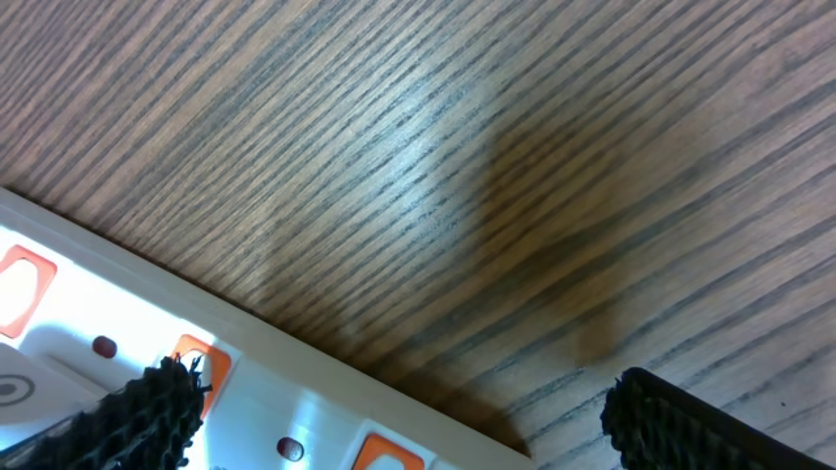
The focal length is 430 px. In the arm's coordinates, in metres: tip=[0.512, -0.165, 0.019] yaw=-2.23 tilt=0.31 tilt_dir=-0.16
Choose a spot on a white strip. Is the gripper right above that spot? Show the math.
White strip: at (301, 391)
Spot straight below the gripper: (426, 347)
Offset right in the picture ≈ -0.028 m
Offset up in the picture ≈ -0.005 m
Picture right, in the arm's axes = (cos(yaw), sin(yaw)) = (cos(-2.23), sin(-2.23)) = (-0.612, -0.790)
Picture up, in the arm's axes = (-sin(yaw), cos(yaw)) = (0.790, -0.612)
Move = offset right * picture right + offset up * picture up = -0.028 * (-0.612, -0.790) + (-0.005) * (0.790, -0.612) = (0.013, 0.025) m
New position = tip + move = (0.512, -0.165) + (0.013, 0.025) = (0.525, -0.140) m
Distance to move = sqrt(0.013^2 + 0.025^2) = 0.028 m
Lined up (within 0.02 m)? 0.028 >= 0.02, so no
